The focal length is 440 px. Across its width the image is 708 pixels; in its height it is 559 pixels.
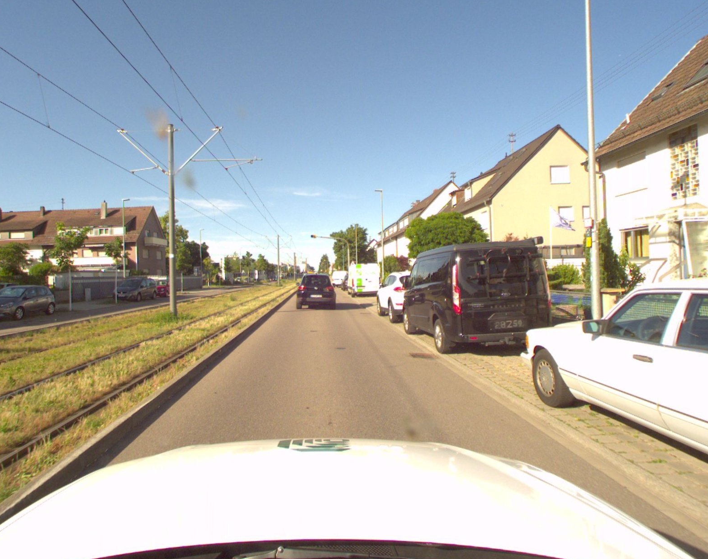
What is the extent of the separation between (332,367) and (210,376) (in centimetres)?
203

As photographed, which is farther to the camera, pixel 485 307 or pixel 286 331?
pixel 286 331

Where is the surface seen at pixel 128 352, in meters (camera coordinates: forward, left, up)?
(8.67, 4.72, -1.50)

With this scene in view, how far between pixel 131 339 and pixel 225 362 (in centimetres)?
435

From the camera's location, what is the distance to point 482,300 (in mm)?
8010

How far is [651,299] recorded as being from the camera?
389cm

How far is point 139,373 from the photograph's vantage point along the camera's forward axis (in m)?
6.95

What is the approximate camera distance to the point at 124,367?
23.7 feet

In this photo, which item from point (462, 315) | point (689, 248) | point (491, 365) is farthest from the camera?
point (689, 248)

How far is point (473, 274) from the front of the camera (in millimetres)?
8226

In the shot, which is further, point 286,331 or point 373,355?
point 286,331

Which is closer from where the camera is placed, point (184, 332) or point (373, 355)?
point (373, 355)

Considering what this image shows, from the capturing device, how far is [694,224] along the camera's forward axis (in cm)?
1580

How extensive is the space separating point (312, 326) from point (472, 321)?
6.28m

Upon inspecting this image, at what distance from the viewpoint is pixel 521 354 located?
5912 millimetres

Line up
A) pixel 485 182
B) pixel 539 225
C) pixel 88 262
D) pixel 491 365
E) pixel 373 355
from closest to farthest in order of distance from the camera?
pixel 491 365, pixel 373 355, pixel 539 225, pixel 485 182, pixel 88 262

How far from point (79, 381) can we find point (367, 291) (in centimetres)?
2408

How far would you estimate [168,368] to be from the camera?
7.28 meters

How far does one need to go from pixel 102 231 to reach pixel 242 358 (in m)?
58.1

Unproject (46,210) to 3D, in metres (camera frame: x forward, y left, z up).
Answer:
(59.06, 44.80, 9.84)

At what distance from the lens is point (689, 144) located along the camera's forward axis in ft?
50.4

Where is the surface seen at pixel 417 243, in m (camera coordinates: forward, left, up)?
(24.35, -3.30, 1.95)

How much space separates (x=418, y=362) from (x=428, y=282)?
203cm
